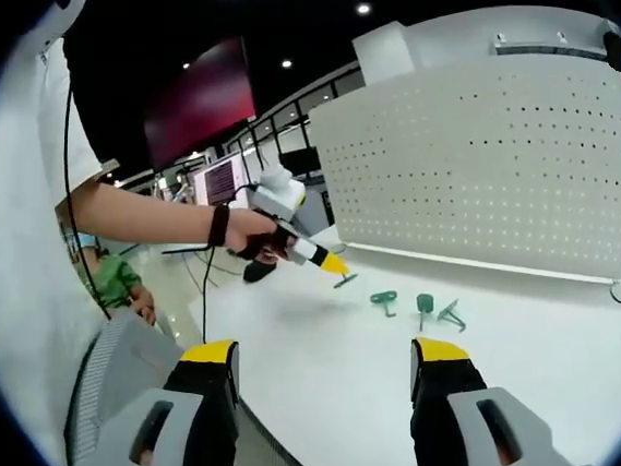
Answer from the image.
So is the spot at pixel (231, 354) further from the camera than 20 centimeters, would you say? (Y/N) N
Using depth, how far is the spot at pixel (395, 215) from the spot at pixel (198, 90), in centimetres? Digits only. 77
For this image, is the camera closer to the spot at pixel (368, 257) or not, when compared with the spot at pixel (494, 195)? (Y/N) N
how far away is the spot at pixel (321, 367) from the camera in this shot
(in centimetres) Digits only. 27
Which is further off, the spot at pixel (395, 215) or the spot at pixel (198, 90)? spot at pixel (198, 90)
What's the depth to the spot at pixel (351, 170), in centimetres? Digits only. 51
